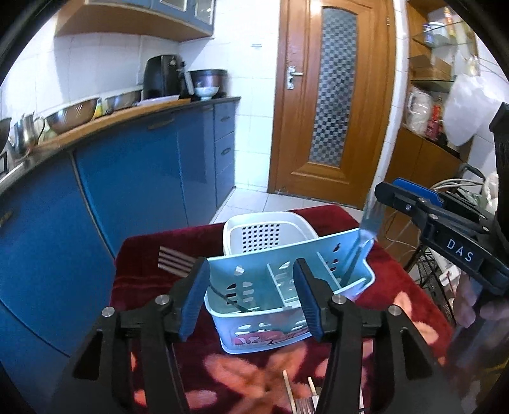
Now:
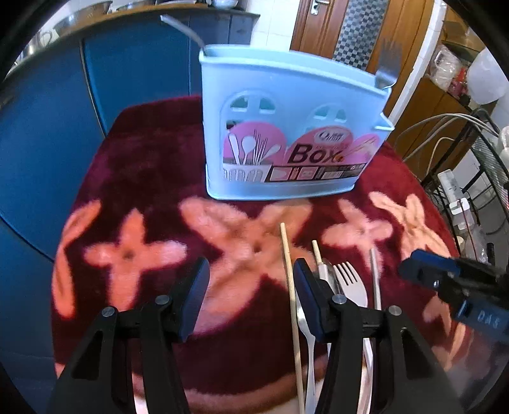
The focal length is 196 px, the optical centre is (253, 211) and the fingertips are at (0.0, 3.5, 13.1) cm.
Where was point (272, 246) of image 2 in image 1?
[278, 385]
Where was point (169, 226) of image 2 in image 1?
[199, 379]
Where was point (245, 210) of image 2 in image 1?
[255, 363]
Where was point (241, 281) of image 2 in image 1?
[259, 411]
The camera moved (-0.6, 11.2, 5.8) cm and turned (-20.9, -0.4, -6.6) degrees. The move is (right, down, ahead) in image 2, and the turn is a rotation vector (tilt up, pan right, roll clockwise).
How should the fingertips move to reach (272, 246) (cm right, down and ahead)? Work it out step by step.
In image 1: (278, 385)
Lens distortion: too large to triangulate
Depth ≈ 17.4 cm
Right of the camera = (x − centre x) × depth / focal length = (272 − 253) × 17.4 / 196 = 1.7 cm
Down from the camera = (y − centre y) × depth / focal length = (246 − 211) × 17.4 / 196 = 3.1 cm
Offset = (right, down, depth) − fingertips = (1.7, 3.1, 17.4) − (0.0, 3.5, 13.1) = (1.7, -0.4, 4.3) cm
Between the fingers? no
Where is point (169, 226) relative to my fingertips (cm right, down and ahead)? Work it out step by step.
In image 1: (199, 379)
Lens distortion: too large to triangulate
Depth ≈ 17.2 cm
Right of the camera ≈ -7.9 cm
Down from the camera ≈ 1.4 cm
Offset = (right, down, depth) − fingertips = (-7.9, 1.4, 17.2) − (0.0, 3.5, 13.1) = (-7.9, -2.1, 4.1) cm
Between the fingers? no
